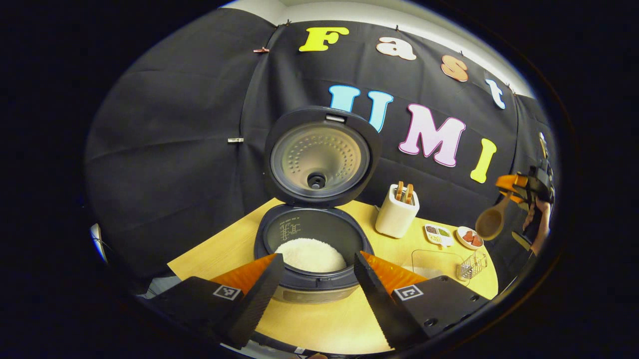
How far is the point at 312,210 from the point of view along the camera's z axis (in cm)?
37.4

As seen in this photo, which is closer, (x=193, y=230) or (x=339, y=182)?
(x=339, y=182)

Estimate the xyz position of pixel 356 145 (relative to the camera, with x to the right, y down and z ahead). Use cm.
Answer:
(7.1, -7.9, 29.0)

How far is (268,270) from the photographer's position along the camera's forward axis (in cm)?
10.2

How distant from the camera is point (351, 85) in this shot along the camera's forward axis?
26.30 inches

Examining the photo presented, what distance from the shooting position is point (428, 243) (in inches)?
19.59

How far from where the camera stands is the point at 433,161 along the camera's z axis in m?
0.632

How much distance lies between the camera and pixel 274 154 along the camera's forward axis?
0.299m

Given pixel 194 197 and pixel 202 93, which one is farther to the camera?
pixel 194 197

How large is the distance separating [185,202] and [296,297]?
2.488 ft

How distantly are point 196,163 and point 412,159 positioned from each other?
1.074m

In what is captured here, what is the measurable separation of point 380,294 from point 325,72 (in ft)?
3.252

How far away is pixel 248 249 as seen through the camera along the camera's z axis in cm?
38.7

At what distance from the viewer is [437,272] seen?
1.055ft

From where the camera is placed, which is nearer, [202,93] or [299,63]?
[202,93]

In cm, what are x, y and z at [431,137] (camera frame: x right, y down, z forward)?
(54.1, -24.4, 60.2)

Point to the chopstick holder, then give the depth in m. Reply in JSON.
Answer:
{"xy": [397, 215], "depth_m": 0.492}

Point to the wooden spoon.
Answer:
(492,221)

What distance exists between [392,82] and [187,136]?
103.6cm
